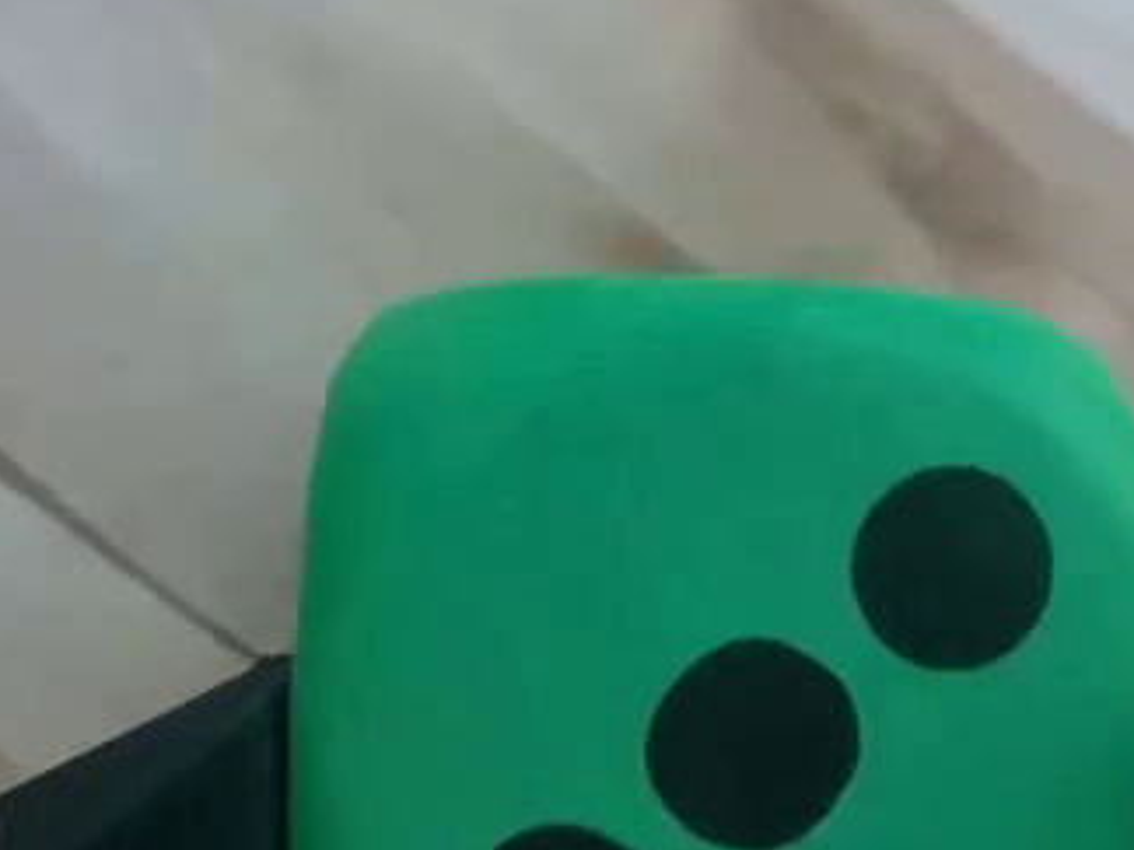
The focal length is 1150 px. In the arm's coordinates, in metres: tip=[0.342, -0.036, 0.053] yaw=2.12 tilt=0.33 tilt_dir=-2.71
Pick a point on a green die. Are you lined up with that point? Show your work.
Green die: at (743, 648)
Where the gripper would land: (768, 718)
Gap right in the picture ≈ -0.004 m
Gap up in the picture ≈ 0.009 m
Picture right, in the arm's axes = (cos(yaw), sin(yaw)) = (cos(2.12), sin(2.12)) = (-0.522, 0.853)
Picture up, in the arm's axes = (-sin(yaw), cos(yaw)) = (-0.853, -0.522)
Move = gap right × picture right + gap up × picture up = -0.004 × (-0.522, 0.853) + 0.009 × (-0.853, -0.522) = (-0.006, -0.008) m
Target = tip + move = (0.342, -0.036) + (-0.006, -0.008) = (0.336, -0.044) m
Length of the move = √((-0.006)² + (-0.008)²) = 0.010 m
Lined up (within 0.02 m)? 0.010 < 0.02, so yes
